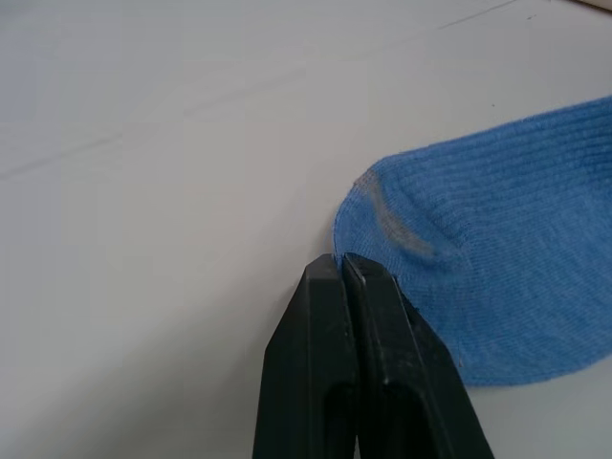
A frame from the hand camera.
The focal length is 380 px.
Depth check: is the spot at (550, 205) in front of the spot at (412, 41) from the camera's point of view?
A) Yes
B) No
A)
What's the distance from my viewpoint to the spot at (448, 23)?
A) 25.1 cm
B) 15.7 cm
A)
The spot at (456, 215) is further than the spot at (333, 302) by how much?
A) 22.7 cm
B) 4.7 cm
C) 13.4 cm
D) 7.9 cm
B)
